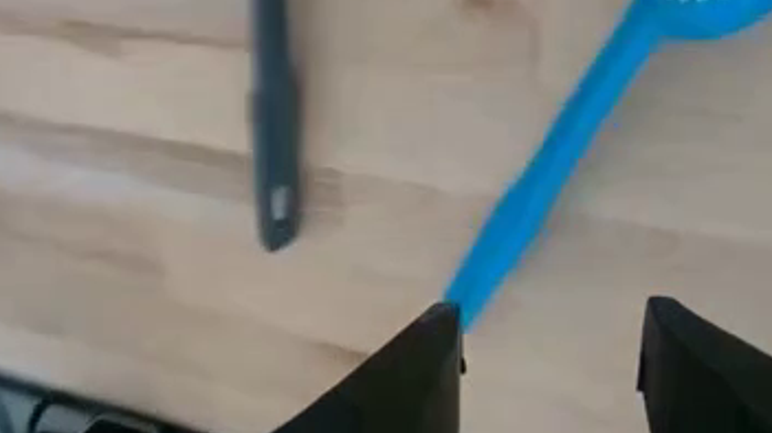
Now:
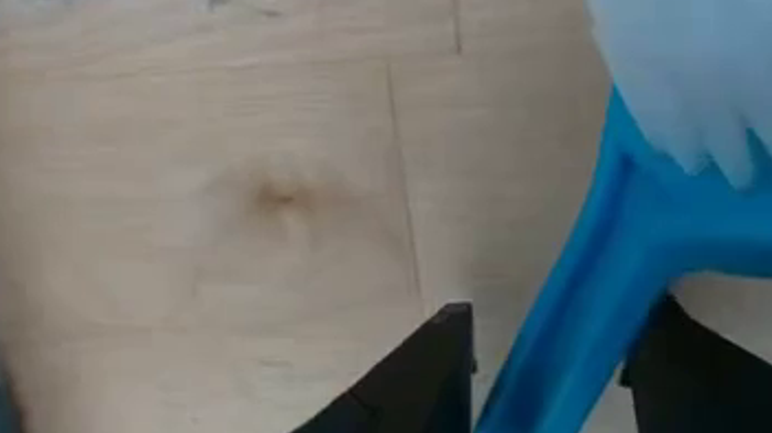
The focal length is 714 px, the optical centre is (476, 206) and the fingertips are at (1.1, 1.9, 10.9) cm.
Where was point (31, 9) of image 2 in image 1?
out of view
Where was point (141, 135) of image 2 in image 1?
out of view
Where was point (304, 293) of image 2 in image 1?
[478, 50]
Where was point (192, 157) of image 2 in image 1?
out of view
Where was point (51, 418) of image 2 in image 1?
[319, 109]
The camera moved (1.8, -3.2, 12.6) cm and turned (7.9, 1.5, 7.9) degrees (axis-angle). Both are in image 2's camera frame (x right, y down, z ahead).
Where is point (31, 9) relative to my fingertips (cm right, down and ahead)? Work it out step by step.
In image 1: out of view, so can't triangulate
Depth ≈ 10.5 cm
Right of the camera = (x - centre x) · depth / focal length = (31 - 476) · 10.5 / 714 = -6.5 cm
Down from the camera = (y - centre y) · depth / focal length = (9 - 206) · 10.5 / 714 = -2.9 cm
Offset = (right, down, depth) - fingertips = (-6.5, -2.9, 10.5) - (1.1, 1.9, 10.9) = (-7.6, -4.8, -0.4) cm
Between the fingers? no
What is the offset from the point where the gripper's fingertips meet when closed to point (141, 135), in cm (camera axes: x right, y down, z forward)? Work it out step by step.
In image 1: out of view, so can't triangulate
Depth ≈ 11.1 cm
Right of the camera = (x - centre x) · depth / focal length = (141 - 476) · 11.1 / 714 = -5.2 cm
Down from the camera = (y - centre y) · depth / focal length = (135 - 206) · 11.1 / 714 = -1.1 cm
Offset = (right, down, depth) - fingertips = (-5.2, -1.1, 11.1) - (1.1, 1.9, 10.9) = (-6.3, -3.0, 0.2) cm
Between the fingers? no
